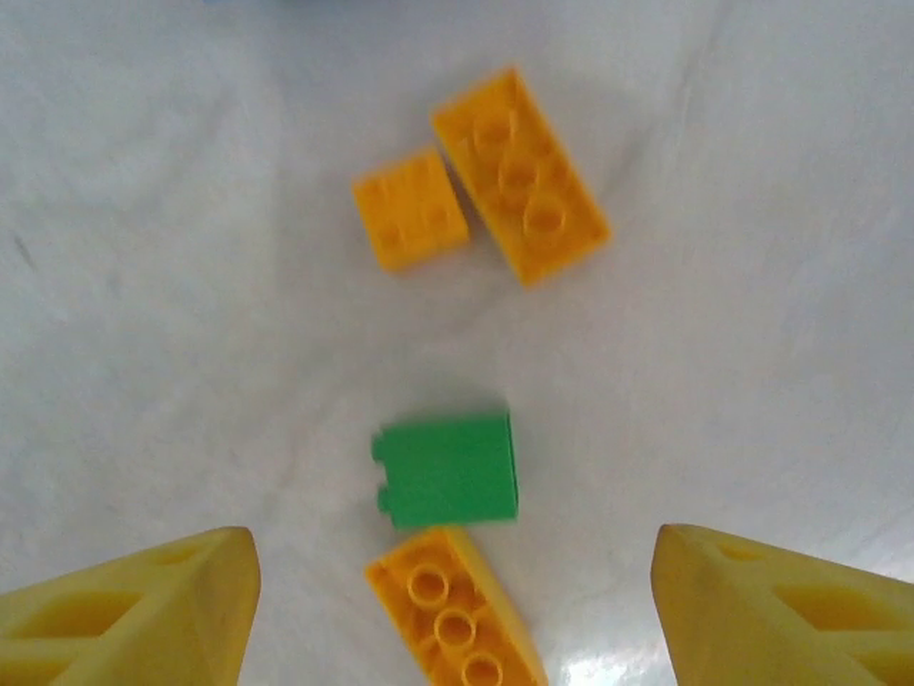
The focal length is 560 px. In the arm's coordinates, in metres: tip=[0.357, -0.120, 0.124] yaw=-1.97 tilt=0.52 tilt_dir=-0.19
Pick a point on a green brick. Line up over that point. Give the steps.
Green brick: pixel (446, 469)
Going straight down, the gripper lands at: (481, 477)
Error right in the image ≈ -0.011 m
Error up in the image ≈ 0.002 m
Image right, in the arm's axes = (cos(yaw), sin(yaw)) = (cos(-1.97), sin(-1.97)) = (-0.389, -0.921)
Image up, in the arm's axes = (-sin(yaw), cos(yaw)) = (0.921, -0.389)
Move = error right * image right + error up * image up = -0.011 * (-0.389, -0.921) + 0.002 * (0.921, -0.389) = (0.006, 0.009) m
New position = tip + move = (0.357, -0.120) + (0.006, 0.009) = (0.363, -0.111) m
Length of the move = sqrt(0.006^2 + 0.009^2) = 0.011 m
Already lined up (within 0.02 m)? 0.011 < 0.02, so yes
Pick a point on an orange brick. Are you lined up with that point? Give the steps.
Orange brick: pixel (457, 622)
Going straight down, the gripper lands at: (481, 477)
Error right in the image ≈ -0.009 m
Error up in the image ≈ -0.048 m
Image right, in the arm's axes = (cos(yaw), sin(yaw)) = (cos(-1.97), sin(-1.97)) = (-0.389, -0.921)
Image up, in the arm's axes = (-sin(yaw), cos(yaw)) = (0.921, -0.389)
Move = error right * image right + error up * image up = -0.009 * (-0.389, -0.921) + (-0.048) * (0.921, -0.389) = (-0.041, 0.027) m
New position = tip + move = (0.357, -0.120) + (-0.041, 0.027) = (0.316, -0.093) m
Length of the move = sqrt((-0.041)^2 + 0.027^2) = 0.049 m
Lined up (within 0.02 m)? 0.049 >= 0.02, so no
